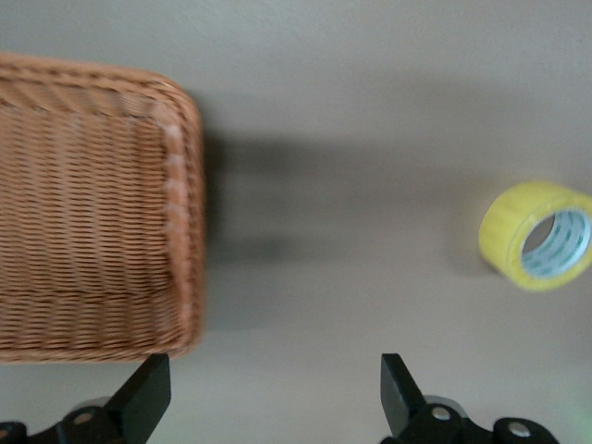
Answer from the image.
(1) How far away is the tape from the hand's fingertips?
Solution: 29.7 cm
(2) Would a 40 cm advance of the TCP along its approach vector fall short of the brown basket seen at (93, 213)?
Solution: no
(3) How far left/right must the TCP travel to sit in line with the brown basket?
Solution: left: 17.5 cm
(4) For the gripper to line up with the brown basket, what vertical move in the gripper frame is needed?
Solution: up: 6.0 cm
